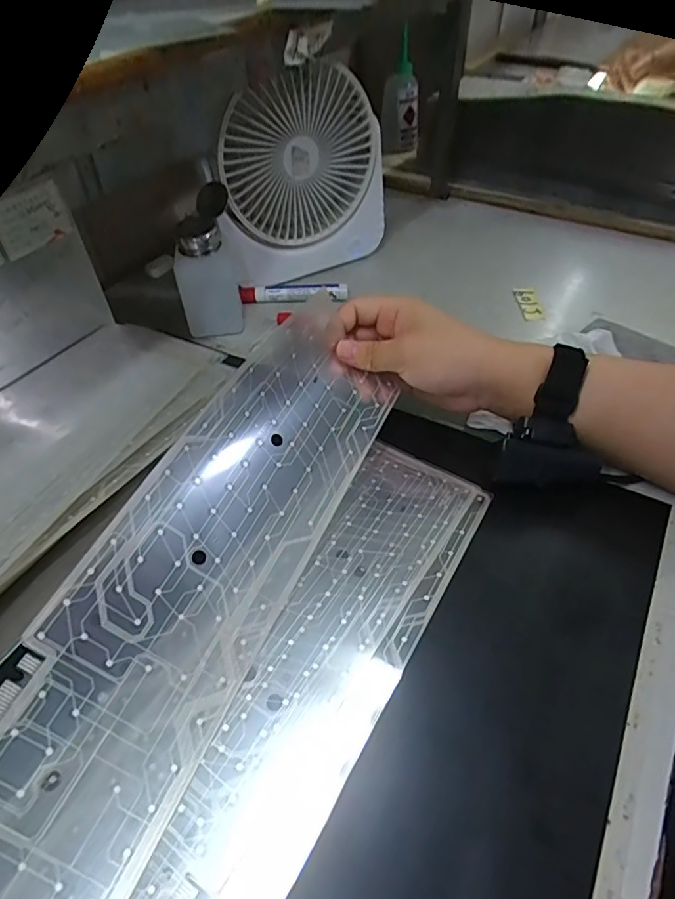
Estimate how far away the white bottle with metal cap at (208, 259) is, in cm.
51.0
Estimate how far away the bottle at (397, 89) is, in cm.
82.3
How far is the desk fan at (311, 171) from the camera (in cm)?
54.6
